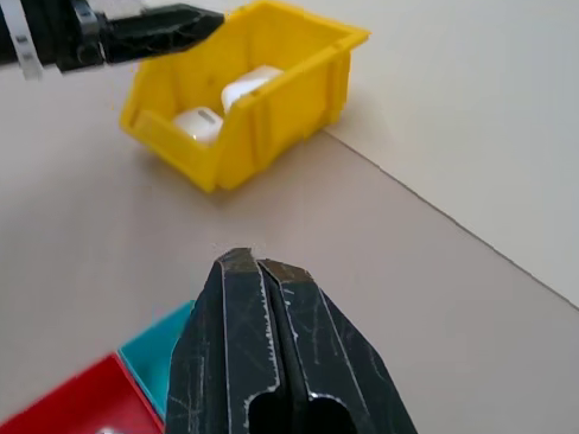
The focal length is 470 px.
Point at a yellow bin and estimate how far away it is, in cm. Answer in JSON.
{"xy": [268, 32], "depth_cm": 41.4}
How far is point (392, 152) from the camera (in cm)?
38.1
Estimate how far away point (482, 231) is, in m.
0.318
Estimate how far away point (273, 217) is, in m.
0.347
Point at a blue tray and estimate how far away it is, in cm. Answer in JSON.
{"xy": [147, 355], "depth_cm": 25.3}
